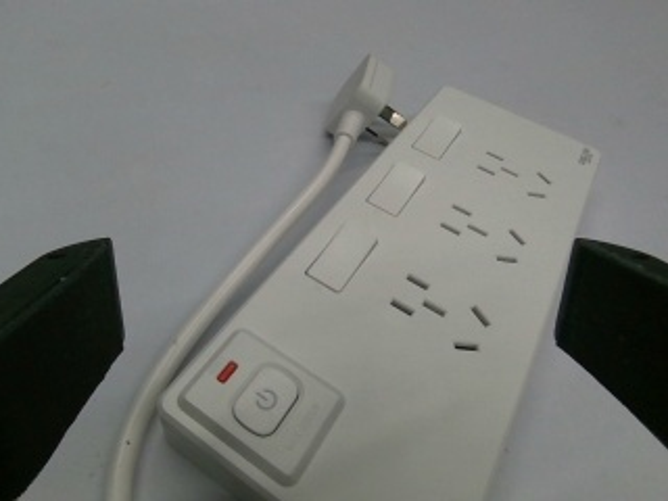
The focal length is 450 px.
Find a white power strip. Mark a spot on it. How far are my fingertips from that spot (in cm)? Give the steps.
Where the fingertips would meet: at (349, 258), depth ≈ 11.2 cm
White power strip: at (343, 399), depth ≈ 13.0 cm
Forward = object depth − fingertip depth = 13.0 − 11.2 = 1.8 cm
Right of the fingertips ≈ 0.0 cm
Down from the fingertips ≈ 4.1 cm
Total distance = √(forward² + right² + down²) = √(1.8² + 0.0² + 4.1²) = 4.5 cm
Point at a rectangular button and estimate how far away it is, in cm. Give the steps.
Location: (335, 266)
Edge pixels: (328, 245), (358, 268)
Apparent size = √((358 − 328)² + (268 − 245)²) = 38 px
Actual size ≈ 1.3 cm
Distance from the camera = focal length × actual size / apparent size = 450 × 1.3 / 38 = 15.4 cm
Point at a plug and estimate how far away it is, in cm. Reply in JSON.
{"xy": [360, 107], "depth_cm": 21.8}
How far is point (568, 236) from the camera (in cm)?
18.2
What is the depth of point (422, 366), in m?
0.14
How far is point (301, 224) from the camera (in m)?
0.20
